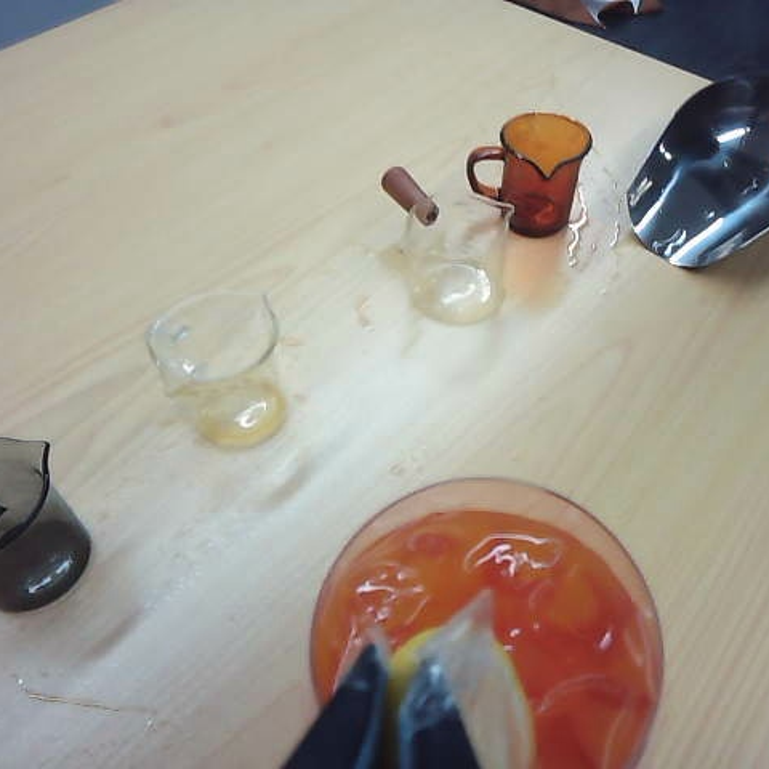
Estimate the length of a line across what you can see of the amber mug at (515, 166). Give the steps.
Actual size ≈ 7.1 cm
Endpoints: (471, 153), (575, 185)
Size in the image = √((575 − 471)² + (185 − 153)²) = 109 px
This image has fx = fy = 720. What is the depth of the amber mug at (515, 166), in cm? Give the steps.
Distance = focal length × actual size / size in the image = 720 × 7.1 / 109 = 46.9 cm
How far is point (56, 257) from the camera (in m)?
0.47
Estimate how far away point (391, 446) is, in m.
0.39
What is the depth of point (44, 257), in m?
0.47
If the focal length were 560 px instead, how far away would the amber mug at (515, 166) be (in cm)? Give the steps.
Distance = focal length × actual size / size in the image = 560 × 7.1 / 109 = 36.5 cm
